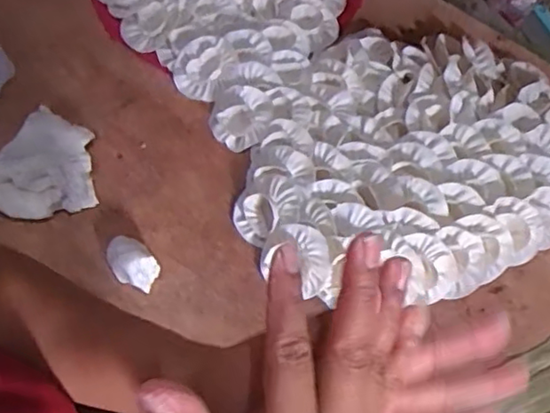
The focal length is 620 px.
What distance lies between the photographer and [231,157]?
68.9 cm

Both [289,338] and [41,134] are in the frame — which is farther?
[41,134]

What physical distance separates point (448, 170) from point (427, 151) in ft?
0.097

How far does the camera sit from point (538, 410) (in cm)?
58.7

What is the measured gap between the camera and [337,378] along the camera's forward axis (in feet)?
0.817

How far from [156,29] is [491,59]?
15.60 inches

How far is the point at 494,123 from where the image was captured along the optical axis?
2.275ft

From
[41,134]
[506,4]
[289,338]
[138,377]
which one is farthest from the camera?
[506,4]

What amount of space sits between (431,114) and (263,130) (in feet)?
0.618

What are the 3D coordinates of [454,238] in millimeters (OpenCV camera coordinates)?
(179, 32, 628)

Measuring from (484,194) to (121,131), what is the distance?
0.395 metres

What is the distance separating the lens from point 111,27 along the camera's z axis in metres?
0.741

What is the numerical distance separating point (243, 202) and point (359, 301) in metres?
0.414

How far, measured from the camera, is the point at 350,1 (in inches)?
31.64

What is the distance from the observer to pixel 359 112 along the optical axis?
27.54 inches

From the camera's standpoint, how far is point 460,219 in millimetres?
633

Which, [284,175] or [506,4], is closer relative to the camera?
[284,175]

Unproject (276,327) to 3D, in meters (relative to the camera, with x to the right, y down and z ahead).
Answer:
(0.001, 0.049, 0.255)

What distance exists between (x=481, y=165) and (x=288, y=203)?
21.2 cm

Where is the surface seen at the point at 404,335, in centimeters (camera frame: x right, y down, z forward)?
(5.8, 5.8, 28.2)

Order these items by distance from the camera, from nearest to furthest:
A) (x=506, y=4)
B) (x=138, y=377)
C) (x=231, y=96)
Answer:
(x=138, y=377)
(x=231, y=96)
(x=506, y=4)

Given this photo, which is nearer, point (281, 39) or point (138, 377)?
point (138, 377)

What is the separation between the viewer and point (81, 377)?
35.8 centimetres
